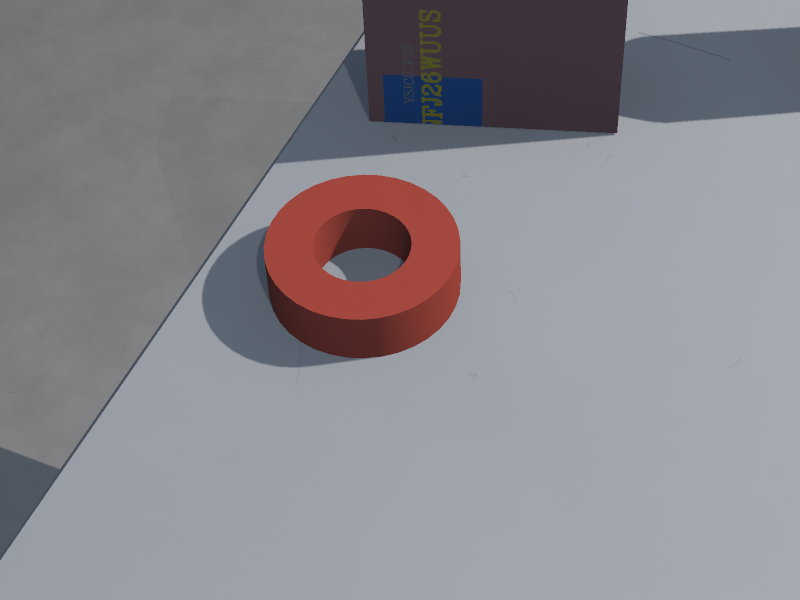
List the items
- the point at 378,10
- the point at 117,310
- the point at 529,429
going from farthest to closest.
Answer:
1. the point at 117,310
2. the point at 378,10
3. the point at 529,429

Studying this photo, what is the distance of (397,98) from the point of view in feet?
2.062

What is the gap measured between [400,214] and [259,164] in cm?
134.0

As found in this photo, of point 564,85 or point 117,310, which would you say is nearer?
point 564,85

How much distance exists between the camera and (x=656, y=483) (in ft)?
1.747

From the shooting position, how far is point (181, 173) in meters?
1.903

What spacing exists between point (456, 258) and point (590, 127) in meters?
0.091

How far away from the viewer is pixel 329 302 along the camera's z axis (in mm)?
558

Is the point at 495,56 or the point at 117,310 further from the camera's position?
the point at 117,310

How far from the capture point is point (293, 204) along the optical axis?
0.587 m

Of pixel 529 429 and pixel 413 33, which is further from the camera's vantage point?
pixel 413 33

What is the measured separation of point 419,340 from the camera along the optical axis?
0.570 meters

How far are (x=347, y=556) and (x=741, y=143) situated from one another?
0.216 m

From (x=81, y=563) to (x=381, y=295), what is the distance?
0.406 feet

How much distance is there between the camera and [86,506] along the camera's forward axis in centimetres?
53.4

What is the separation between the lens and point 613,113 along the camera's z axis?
0.623 meters

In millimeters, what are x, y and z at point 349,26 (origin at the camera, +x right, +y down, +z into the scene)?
(-58, -315, 2051)

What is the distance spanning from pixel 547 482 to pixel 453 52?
0.527 ft

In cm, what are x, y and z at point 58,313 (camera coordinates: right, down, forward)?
(-34.1, 1.3, 177.9)

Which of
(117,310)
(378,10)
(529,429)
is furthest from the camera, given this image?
(117,310)

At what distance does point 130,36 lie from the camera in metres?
2.052

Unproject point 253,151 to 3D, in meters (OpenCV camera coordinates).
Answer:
(-0.158, -0.160, 1.922)

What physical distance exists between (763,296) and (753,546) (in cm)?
9.7
